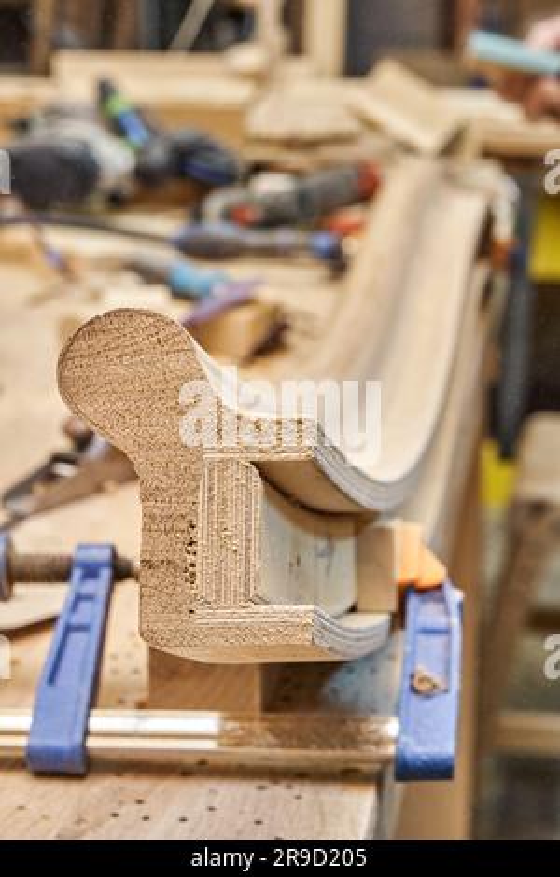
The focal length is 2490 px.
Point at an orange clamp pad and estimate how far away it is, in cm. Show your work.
Location: (417, 560)
Edges: (402, 525), (430, 588)
Span in pixels = sqrt((430 - 402)^2 + (588 - 525)^2) = 69 px
True span: about 4.3 cm
Depth = focal length * true span / span in pixels = 2490 * 4.3 / 69 = 155.2 cm
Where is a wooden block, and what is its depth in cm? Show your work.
Location: (208, 685)
Edges: (150, 680), (273, 691)
Span in pixels = sqrt((273 - 150)^2 + (691 - 680)^2) = 123 px
True span: about 7.4 cm
Depth = focal length * true span / span in pixels = 2490 * 7.4 / 123 = 149.8 cm
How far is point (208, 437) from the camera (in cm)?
133.5
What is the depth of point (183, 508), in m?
1.335
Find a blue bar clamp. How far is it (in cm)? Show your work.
Location: (73, 668)
Edges: (51, 773), (98, 545)
Span in pixels = sqrt((98 - 51)^2 + (773 - 545)^2) = 233 px
True span: about 13.9 cm
Depth = focal length * true span / span in pixels = 2490 * 13.9 / 233 = 148.5 cm
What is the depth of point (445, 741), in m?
1.430
